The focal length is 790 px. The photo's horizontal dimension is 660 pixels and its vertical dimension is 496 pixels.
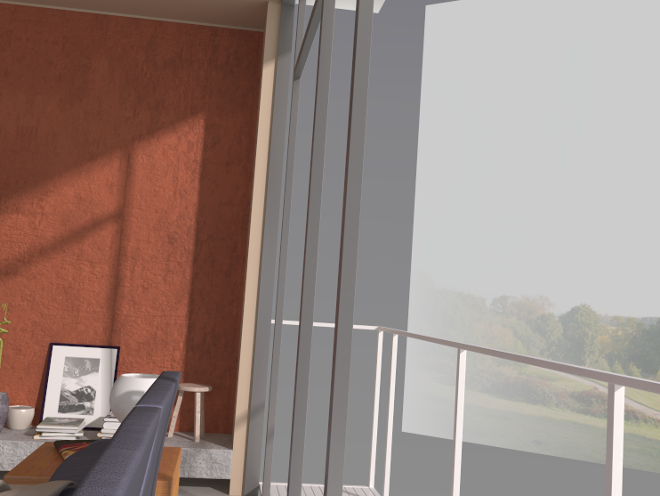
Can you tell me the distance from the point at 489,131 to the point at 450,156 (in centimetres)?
134

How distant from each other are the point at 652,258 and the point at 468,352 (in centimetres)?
549

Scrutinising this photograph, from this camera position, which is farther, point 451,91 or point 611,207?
point 451,91

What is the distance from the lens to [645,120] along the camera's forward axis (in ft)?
65.8

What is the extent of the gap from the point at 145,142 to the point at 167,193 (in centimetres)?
39

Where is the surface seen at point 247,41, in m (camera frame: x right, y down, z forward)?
(-0.60, -1.50, 5.68)

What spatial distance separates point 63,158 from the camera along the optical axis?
5467mm

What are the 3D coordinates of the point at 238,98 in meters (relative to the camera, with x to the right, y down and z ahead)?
(-0.66, -1.08, 5.65)

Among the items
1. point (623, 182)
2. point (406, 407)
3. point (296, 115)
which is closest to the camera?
point (296, 115)

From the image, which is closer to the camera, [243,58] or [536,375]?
[243,58]

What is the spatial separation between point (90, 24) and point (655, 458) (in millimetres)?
18009

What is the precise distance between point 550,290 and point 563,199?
2.45 metres

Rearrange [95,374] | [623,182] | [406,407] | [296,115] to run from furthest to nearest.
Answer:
[406,407] → [623,182] → [95,374] → [296,115]

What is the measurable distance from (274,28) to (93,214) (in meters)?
1.78

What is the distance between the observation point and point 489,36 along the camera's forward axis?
22.5 m

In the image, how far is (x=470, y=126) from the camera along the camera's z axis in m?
22.6

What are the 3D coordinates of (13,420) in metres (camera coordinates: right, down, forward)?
(-2.02, 1.10, 5.09)

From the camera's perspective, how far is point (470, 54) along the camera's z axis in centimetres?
2282

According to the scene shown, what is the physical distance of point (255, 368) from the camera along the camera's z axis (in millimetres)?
4958

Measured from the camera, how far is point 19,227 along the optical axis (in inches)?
213

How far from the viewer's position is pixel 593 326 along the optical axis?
800 inches

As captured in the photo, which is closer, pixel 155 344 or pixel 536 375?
pixel 155 344

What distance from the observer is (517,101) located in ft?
72.0
